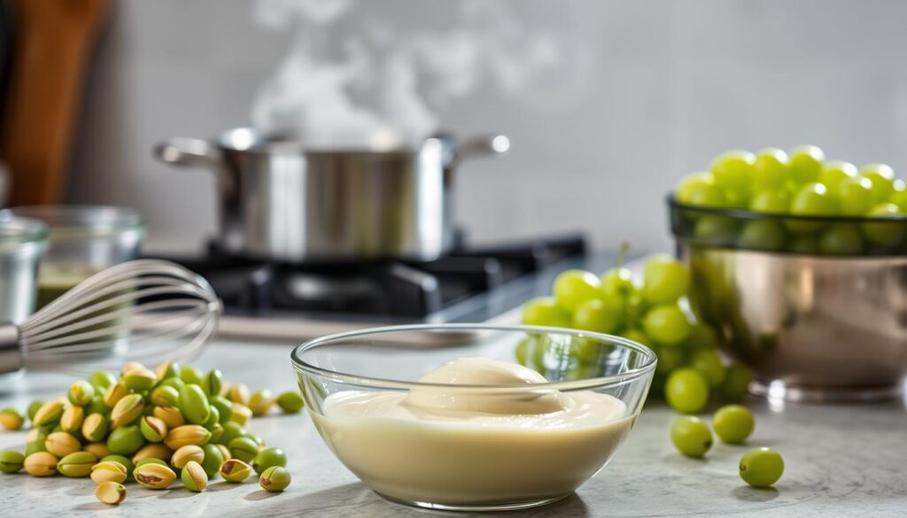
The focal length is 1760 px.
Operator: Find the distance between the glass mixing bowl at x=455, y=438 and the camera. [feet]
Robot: In this image, the depth of the glass mixing bowl at x=455, y=438 is roughly 2.8ft.
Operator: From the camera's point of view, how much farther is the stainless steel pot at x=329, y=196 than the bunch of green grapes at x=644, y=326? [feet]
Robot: The depth gap between the bunch of green grapes at x=644, y=326 and the farther stainless steel pot at x=329, y=196 is 1.0ft.
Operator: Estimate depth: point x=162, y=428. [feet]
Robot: The camera is separated from point x=162, y=428 by 3.1ft.
